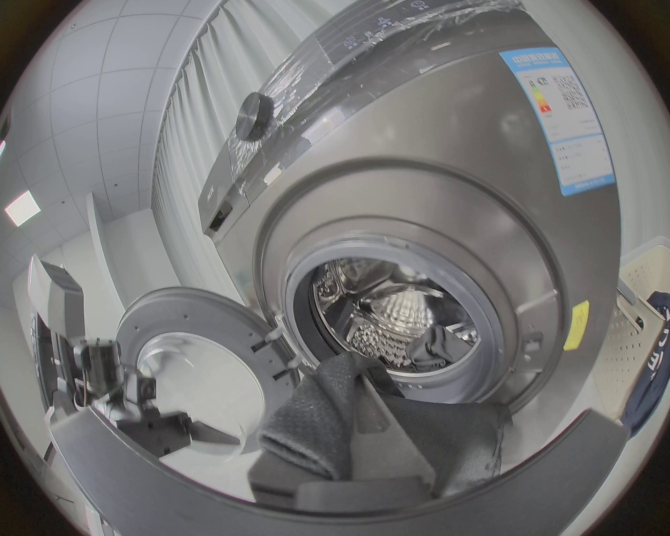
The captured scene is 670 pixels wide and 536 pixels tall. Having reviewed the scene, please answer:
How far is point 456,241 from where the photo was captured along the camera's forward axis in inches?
5.38

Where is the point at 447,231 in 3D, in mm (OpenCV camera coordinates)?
(95, -31, 137)

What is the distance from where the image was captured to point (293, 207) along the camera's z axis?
0.693 ft

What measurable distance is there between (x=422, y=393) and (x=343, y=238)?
0.316 meters

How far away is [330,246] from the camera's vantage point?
0.654 ft

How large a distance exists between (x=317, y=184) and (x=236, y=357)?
33.7cm

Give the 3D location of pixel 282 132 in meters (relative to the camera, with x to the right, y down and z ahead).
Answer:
(-0.055, -0.140, 0.157)

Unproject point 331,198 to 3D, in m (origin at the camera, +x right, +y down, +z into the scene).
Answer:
(-0.004, -0.072, 0.181)

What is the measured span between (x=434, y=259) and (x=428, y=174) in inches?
2.80

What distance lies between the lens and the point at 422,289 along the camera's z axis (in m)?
0.469

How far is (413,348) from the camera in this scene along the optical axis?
1.146ft

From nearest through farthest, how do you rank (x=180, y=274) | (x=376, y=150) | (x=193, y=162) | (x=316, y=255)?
(x=376, y=150) < (x=316, y=255) < (x=193, y=162) < (x=180, y=274)

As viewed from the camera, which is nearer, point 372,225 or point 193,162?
point 372,225

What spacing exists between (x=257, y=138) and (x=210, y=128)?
1381 mm

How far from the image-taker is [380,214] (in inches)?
6.43

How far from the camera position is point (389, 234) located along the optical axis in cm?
16.5

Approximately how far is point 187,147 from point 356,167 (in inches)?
77.90

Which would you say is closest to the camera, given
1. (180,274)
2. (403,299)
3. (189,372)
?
(189,372)

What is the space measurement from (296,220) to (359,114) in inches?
5.41

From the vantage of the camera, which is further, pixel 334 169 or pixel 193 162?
pixel 193 162

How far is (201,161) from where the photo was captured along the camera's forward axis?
1105 millimetres

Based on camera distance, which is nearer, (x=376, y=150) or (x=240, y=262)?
(x=376, y=150)

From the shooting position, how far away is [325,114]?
13.2cm
